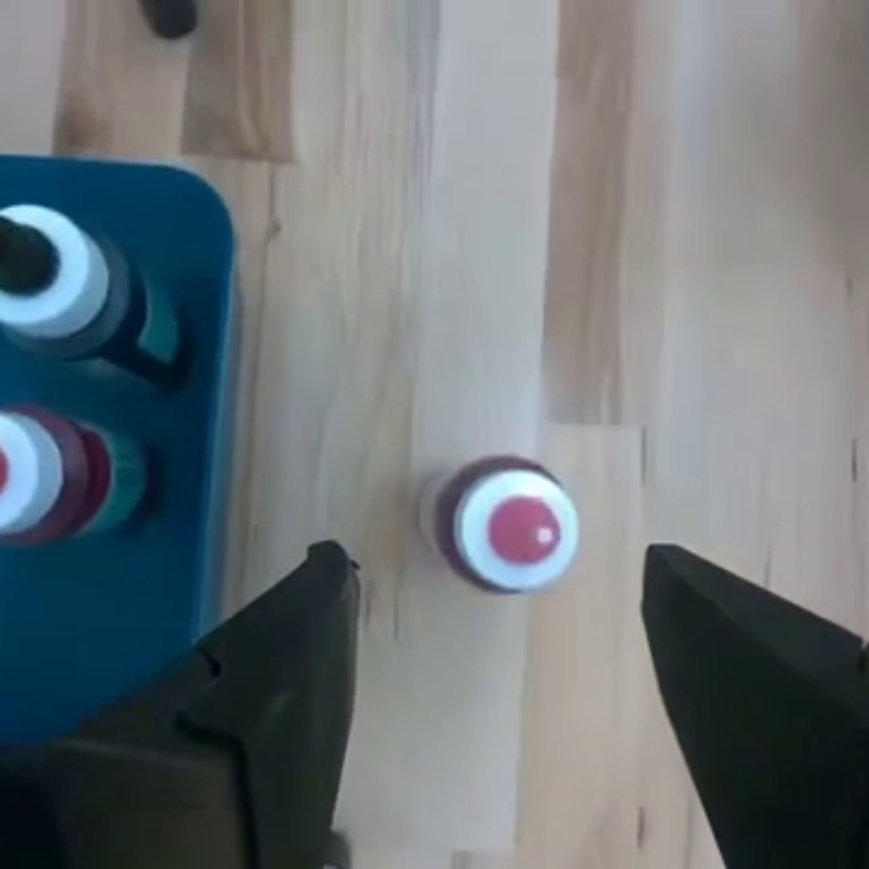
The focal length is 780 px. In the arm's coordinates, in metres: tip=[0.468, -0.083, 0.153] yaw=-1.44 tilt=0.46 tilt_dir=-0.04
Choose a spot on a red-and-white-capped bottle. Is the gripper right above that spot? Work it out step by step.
Red-and-white-capped bottle: pixel (503, 525)
Spot straight below the gripper: (447, 547)
Offset right in the picture ≈ 0.012 m
Offset up in the picture ≈ 0.006 m
Picture right, in the arm's axes = (cos(yaw), sin(yaw)) = (cos(-1.44), sin(-1.44)) = (0.130, -0.991)
Picture up, in the arm's axes = (-sin(yaw), cos(yaw)) = (0.991, 0.130)
Move = offset right × picture right + offset up × picture up = 0.012 × (0.130, -0.991) + 0.006 × (0.991, 0.130) = (0.008, -0.011) m
Target = tip + move = (0.468, -0.083) + (0.008, -0.011) = (0.476, -0.094) m
Distance to move = √(0.008² + (-0.011)²) = 0.014 m
Lined up (within 0.02 m)? 0.014 < 0.02, so yes
